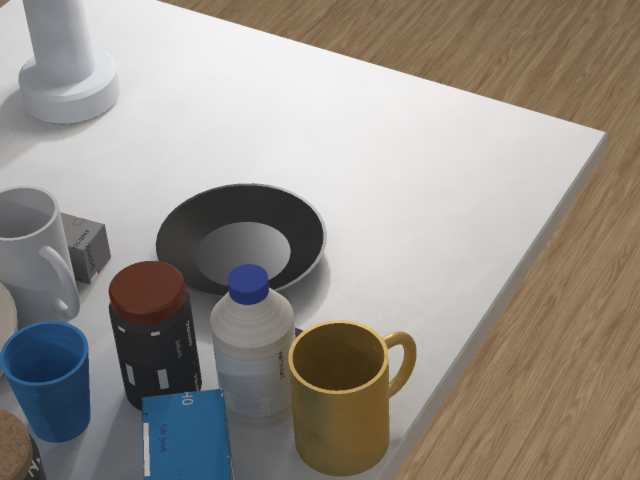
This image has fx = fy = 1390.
Comparing how far the spot at pixel 492,138 and the cup at 46,361 are from the camera, the farther is the spot at pixel 492,138.
The mug at 345,416 sits 100.5 centimetres from the camera.
The estimated depth of the jar at 153,331 from the camera is 103.4 centimetres.
By my estimate, the spot at pixel 576,471 is 183.3 centimetres from the camera.
From where the picture was taken, the spot at pixel 156,353 is about 105.0 centimetres away.
The depth of the spot at pixel 84,169 is 133.7 centimetres.
The image puts the spot at pixel 615,45 at a depth of 254.6 centimetres.
Measured point to point, the jar at 153,331 and the spot at pixel 19,410 are 15.7 centimetres apart.
